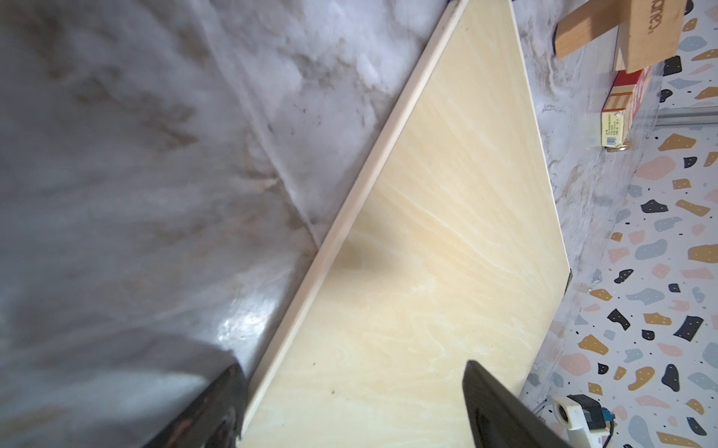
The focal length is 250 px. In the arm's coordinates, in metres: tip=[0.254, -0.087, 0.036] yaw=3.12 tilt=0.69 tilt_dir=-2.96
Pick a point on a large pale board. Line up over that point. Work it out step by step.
Large pale board: at (446, 233)
Where the gripper would land: (322, 334)
Error right in the image ≈ 0.092 m
Error up in the image ≈ 0.024 m
Image right, in the arm's axes = (cos(yaw), sin(yaw)) = (cos(3.12), sin(3.12)) = (-1.000, 0.022)
Image up, in the arm's axes = (-sin(yaw), cos(yaw)) = (-0.022, -1.000)
Move = error right × image right + error up × image up = 0.092 × (-1.000, 0.022) + 0.024 × (-0.022, -1.000) = (-0.093, -0.022) m
Goal = tip + move = (0.254, -0.087) + (-0.093, -0.022) = (0.161, -0.109) m
Distance to move = √((-0.093)² + (-0.022)²) = 0.096 m
Already lined up (within 0.02 m)? 0.096 ≥ 0.02, so no
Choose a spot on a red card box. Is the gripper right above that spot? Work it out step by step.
Red card box: at (622, 112)
Where the gripper would land: (322, 334)
Error right in the image ≈ 0.387 m
Error up in the image ≈ 0.101 m
Image right, in the arm's axes = (cos(yaw), sin(yaw)) = (cos(3.12), sin(3.12)) = (-1.000, 0.022)
Image up, in the arm's axes = (-sin(yaw), cos(yaw)) = (-0.022, -1.000)
Move = error right × image right + error up × image up = 0.387 × (-1.000, 0.022) + 0.101 × (-0.022, -1.000) = (-0.389, -0.092) m
Goal = tip + move = (0.254, -0.087) + (-0.389, -0.092) = (-0.135, -0.179) m
Distance to move = √((-0.389)² + (-0.092)²) = 0.400 m
Lined up (within 0.02 m)? 0.400 ≥ 0.02, so no
